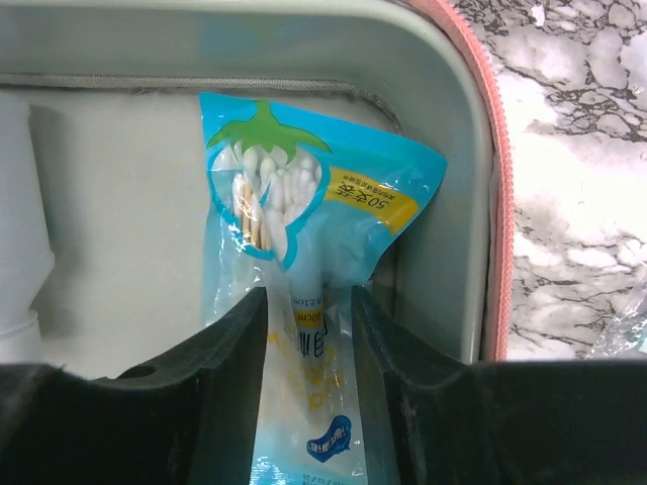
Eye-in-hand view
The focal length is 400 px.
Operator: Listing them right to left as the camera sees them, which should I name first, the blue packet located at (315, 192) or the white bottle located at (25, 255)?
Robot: The blue packet.
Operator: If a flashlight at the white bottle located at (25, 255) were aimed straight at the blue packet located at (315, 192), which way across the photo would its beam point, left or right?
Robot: Right.
